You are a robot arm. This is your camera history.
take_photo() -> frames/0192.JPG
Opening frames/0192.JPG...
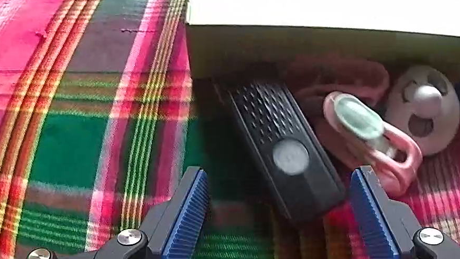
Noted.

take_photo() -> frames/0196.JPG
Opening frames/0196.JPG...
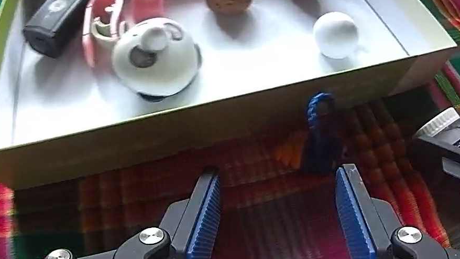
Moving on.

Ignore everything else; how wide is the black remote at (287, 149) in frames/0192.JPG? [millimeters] 24 millimeters
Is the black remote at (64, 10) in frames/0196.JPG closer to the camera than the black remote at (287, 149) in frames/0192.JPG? No
